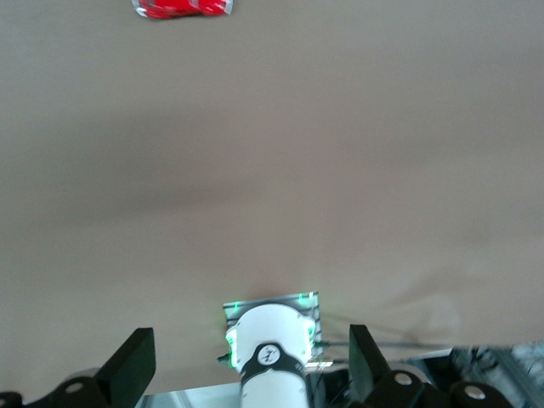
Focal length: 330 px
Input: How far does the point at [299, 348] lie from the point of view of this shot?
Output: About 25.1 in.
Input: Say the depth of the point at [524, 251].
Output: About 25.4 in.
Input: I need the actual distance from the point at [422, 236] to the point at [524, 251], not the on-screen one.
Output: About 8.8 in.
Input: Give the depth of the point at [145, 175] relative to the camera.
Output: About 20.4 in.
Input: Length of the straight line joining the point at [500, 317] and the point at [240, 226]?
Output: About 24.9 in.
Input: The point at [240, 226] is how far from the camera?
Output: About 22.7 in.
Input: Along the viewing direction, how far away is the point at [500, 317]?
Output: About 29.1 in.
